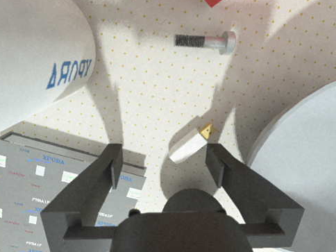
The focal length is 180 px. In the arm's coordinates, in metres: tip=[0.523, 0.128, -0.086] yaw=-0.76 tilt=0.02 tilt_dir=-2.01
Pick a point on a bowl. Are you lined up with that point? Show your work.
Bowl: at (304, 164)
Where the gripper would land: (163, 147)
Offset right in the image: about 0.128 m
Offset up in the image: about -0.017 m
Image right, in the arm's axes = (cos(yaw), sin(yaw)) = (cos(-0.76), sin(-0.76)) = (0.725, -0.689)
Image up, in the arm's axes = (-sin(yaw), cos(yaw)) = (0.689, 0.725)
Move = offset right * image right + offset up * image up = 0.128 * (0.725, -0.689) + (-0.017) * (0.689, 0.725) = (0.081, -0.101) m
New position = tip + move = (0.523, 0.128) + (0.081, -0.101) = (0.604, 0.027) m
Distance to move = sqrt(0.081^2 + (-0.101)^2) = 0.129 m
Lined up (within 0.02 m)? 0.129 >= 0.02, so no
